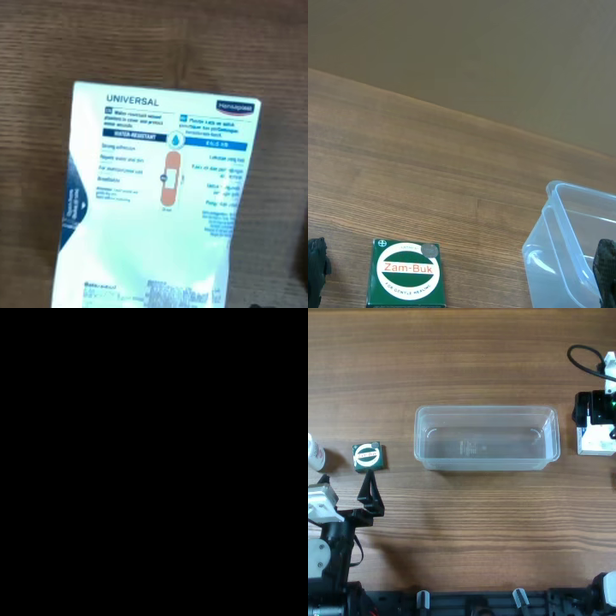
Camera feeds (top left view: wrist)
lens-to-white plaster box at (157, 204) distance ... 7 inches.
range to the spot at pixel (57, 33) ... 8 inches.
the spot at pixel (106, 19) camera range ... 8 inches.
